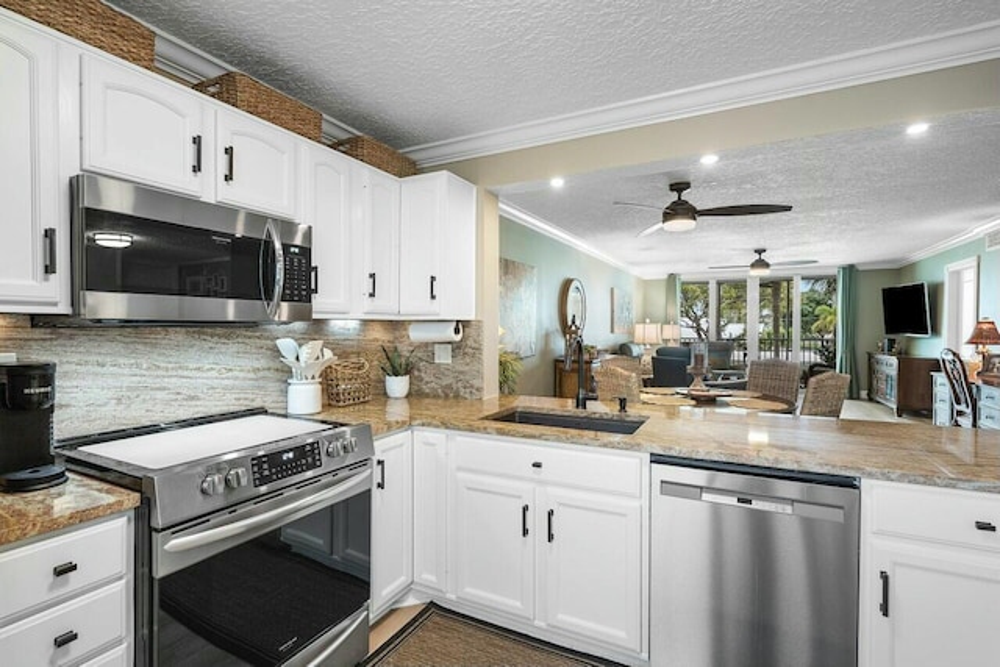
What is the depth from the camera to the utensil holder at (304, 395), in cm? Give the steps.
Edges: (286, 397), (322, 397)
True span parallel to the image plane: about 17.9 cm
Span in pixels = 322 - 286 = 36 px
Focal length: about 500 px
Distance from the camera = focal length * true span / span in pixels = 500 * 17.9 / 36 = 248.6 cm
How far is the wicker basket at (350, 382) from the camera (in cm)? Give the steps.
Edges: (323, 383), (372, 383)
True span parallel to the image plane: about 27.5 cm
Span in pixels = 372 - 323 = 49 px
Distance from the camera = focal length * true span / span in pixels = 500 * 27.5 / 49 = 280.6 cm
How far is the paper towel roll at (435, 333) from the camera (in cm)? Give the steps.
Edges: (407, 332), (463, 332)
True span parallel to the image plane: about 34.0 cm
Span in pixels = 463 - 407 = 56 px
Distance from the camera = focal length * true span / span in pixels = 500 * 34.0 / 56 = 303.6 cm
